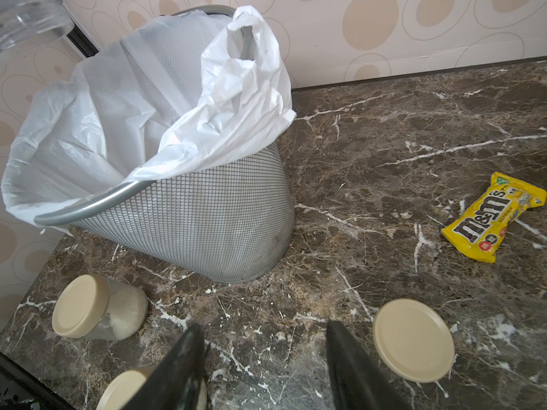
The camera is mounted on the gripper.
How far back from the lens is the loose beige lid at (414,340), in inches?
11 inches
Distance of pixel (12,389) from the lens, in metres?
0.41 metres
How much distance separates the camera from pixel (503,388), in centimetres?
25 centimetres
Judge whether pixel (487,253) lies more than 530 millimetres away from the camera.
no
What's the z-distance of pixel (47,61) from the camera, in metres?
0.60 metres
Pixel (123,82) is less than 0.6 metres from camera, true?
yes
